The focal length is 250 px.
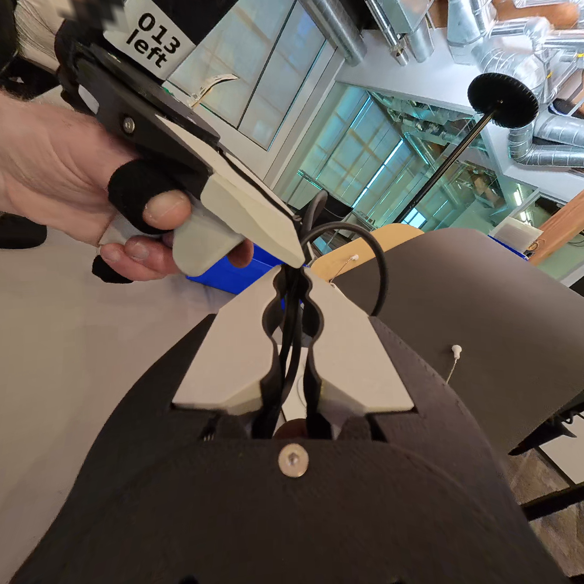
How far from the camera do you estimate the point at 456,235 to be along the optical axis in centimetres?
47.1

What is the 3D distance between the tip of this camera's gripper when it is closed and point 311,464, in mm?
114

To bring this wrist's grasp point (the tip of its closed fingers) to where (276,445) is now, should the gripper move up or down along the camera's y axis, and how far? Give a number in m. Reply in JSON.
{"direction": "down", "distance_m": 0.048}

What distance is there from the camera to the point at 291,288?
5.22 inches

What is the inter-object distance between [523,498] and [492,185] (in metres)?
4.487

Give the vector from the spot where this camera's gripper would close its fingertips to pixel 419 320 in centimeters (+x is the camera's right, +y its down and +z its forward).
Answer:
(18.1, 5.6, 19.5)

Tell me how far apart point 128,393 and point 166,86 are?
5208mm

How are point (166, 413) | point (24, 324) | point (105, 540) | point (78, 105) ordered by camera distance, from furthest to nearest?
point (24, 324) > point (78, 105) > point (166, 413) > point (105, 540)

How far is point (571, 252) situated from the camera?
2.914 metres

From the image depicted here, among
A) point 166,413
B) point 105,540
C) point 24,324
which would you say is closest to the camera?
point 105,540

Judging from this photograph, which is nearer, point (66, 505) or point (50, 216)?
point (66, 505)

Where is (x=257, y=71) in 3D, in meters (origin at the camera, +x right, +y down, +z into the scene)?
(-0.591, -3.775, 4.197)

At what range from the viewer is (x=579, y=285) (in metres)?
1.192

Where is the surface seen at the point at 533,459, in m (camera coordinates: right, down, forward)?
(2.746, 1.899, 2.784)

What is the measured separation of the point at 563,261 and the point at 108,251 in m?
4.380

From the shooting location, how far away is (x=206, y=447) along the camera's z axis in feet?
0.169

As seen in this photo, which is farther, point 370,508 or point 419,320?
point 419,320

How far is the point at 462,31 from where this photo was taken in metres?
2.418

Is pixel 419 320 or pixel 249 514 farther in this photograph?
pixel 419 320

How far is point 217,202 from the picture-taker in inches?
4.30

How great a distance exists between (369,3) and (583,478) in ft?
19.397

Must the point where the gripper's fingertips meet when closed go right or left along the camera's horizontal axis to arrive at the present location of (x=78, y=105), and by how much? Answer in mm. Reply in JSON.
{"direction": "left", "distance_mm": 126}

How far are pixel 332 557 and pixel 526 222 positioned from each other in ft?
15.191

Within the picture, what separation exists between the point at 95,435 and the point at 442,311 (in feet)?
1.423

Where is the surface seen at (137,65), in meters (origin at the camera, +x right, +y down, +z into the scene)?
(-0.091, -0.133, 0.144)

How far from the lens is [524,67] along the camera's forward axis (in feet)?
7.042

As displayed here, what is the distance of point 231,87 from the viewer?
4199 millimetres
